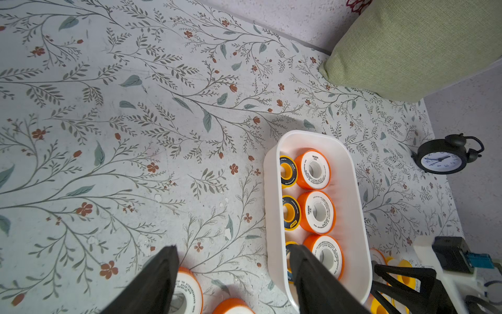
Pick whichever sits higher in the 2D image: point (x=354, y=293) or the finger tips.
The finger tips.
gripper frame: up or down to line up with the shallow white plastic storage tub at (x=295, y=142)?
Down.
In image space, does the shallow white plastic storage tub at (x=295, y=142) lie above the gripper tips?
Yes.
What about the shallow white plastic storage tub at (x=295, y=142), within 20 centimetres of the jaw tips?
No.
